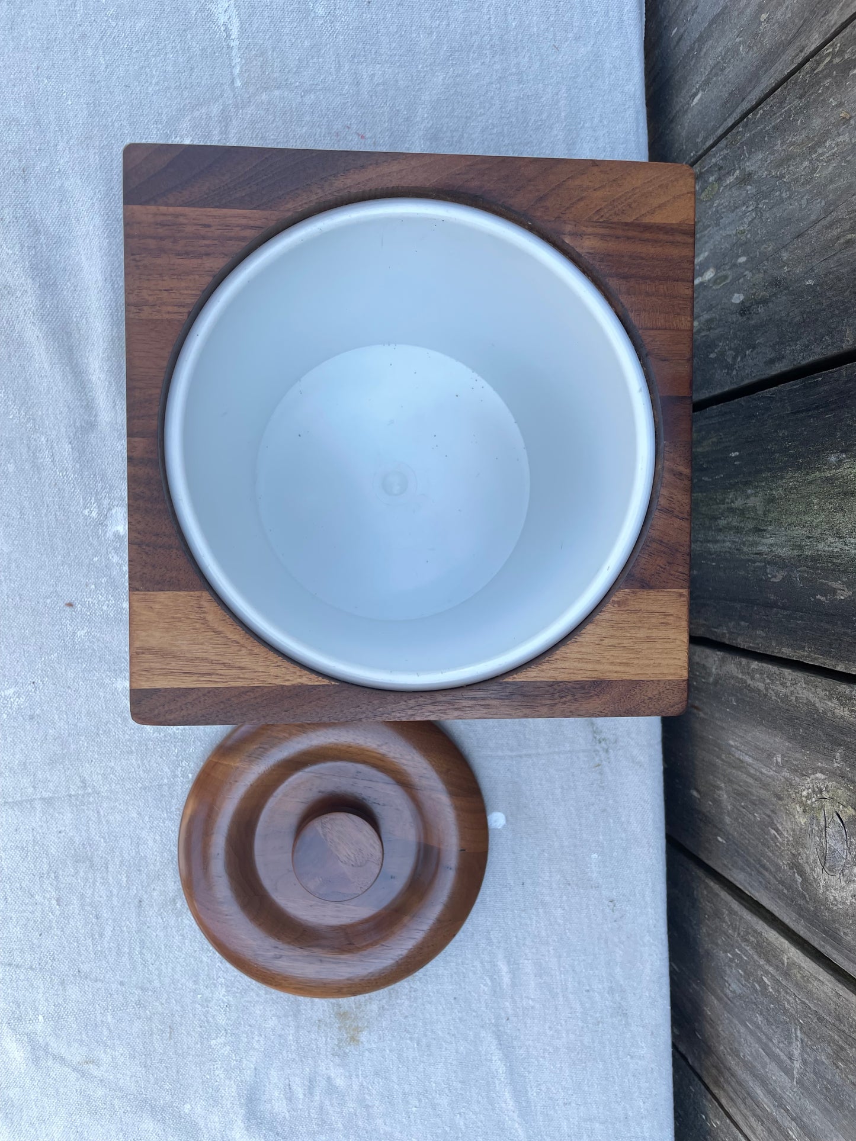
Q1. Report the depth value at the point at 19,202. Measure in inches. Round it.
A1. 19

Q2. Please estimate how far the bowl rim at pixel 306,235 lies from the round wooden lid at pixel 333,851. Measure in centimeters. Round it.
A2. 25

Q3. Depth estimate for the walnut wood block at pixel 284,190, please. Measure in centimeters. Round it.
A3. 35

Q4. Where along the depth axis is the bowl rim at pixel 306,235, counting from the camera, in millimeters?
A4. 360

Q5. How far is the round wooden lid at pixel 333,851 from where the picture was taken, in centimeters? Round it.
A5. 44

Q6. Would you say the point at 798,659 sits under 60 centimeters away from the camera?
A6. Yep

